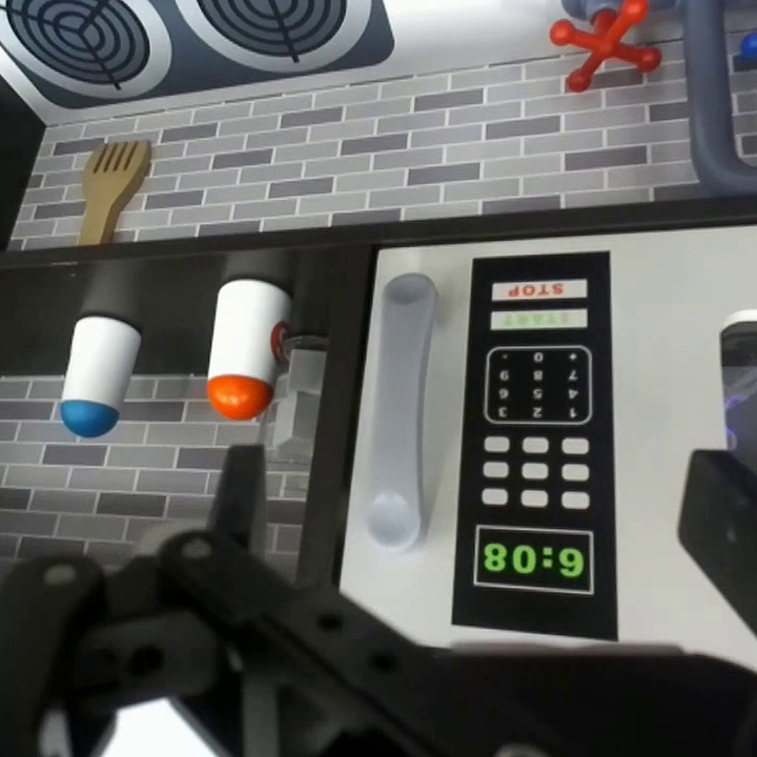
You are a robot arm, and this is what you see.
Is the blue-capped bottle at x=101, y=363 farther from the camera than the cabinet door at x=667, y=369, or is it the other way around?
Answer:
blue-capped bottle
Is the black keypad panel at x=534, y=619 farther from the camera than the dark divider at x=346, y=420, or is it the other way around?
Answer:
dark divider
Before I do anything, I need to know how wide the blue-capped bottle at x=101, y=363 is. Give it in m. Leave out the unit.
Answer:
0.030
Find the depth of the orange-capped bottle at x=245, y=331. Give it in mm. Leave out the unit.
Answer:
327
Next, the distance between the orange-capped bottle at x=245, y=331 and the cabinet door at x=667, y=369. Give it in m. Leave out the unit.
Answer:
0.165
